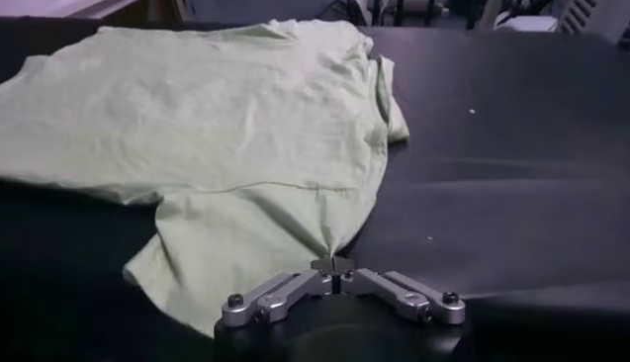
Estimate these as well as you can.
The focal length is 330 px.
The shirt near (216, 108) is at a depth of 0.423 meters.
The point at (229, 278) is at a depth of 0.248 meters.
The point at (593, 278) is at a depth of 0.250 meters.
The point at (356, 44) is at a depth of 0.564 meters.
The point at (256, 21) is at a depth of 3.228 meters.
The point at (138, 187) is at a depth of 0.312 meters.
